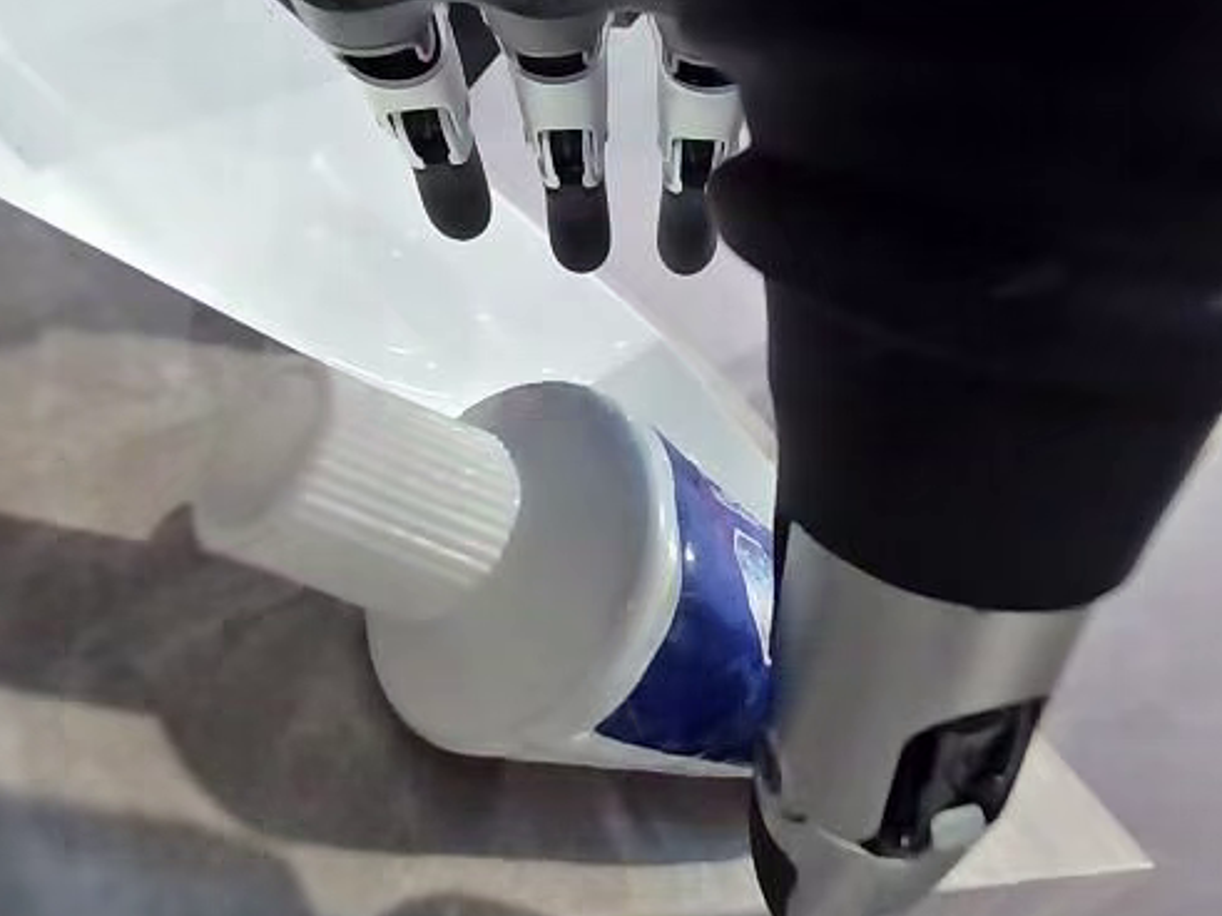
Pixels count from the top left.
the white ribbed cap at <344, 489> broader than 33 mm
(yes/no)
No

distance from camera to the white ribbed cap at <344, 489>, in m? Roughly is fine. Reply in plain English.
The white ribbed cap at <344, 489> has a depth from the camera of 0.06 m.

